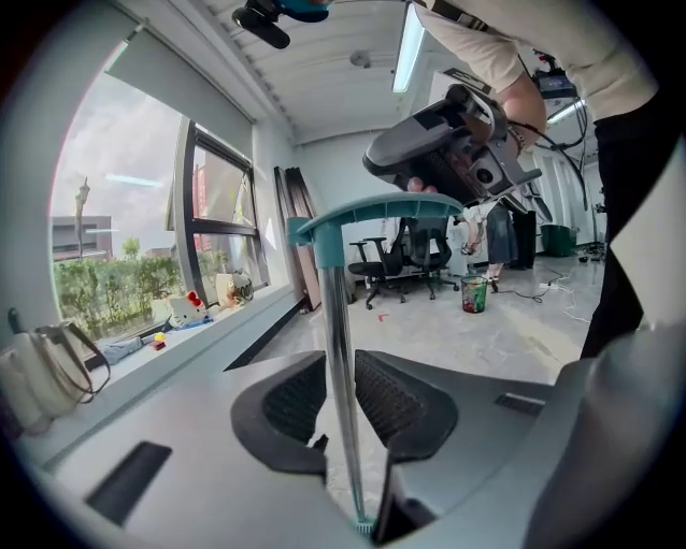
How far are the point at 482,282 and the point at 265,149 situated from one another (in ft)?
8.972

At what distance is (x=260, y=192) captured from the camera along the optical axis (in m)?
1.694

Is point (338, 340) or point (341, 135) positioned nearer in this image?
point (338, 340)

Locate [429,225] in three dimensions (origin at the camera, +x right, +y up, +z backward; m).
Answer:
(0.964, 0.551, -1.640)

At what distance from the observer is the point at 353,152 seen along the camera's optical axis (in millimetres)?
2456

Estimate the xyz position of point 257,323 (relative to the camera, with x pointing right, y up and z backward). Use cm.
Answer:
(-67.8, -39.5, -117.7)

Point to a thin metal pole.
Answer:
(334,356)

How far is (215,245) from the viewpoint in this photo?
46.91 inches

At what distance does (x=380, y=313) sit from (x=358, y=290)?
0.932m

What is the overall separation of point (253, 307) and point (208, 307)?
33.6 cm

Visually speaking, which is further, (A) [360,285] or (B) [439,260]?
(A) [360,285]

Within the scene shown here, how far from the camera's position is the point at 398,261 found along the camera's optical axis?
1744 mm

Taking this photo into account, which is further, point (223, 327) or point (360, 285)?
point (360, 285)

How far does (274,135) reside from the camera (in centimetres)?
173.3

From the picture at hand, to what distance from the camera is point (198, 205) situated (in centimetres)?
98.1

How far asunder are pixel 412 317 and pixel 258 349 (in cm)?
130.2

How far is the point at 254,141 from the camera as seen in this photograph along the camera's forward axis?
1583 millimetres

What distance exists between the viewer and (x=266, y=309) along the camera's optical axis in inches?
51.98

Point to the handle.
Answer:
(375, 210)
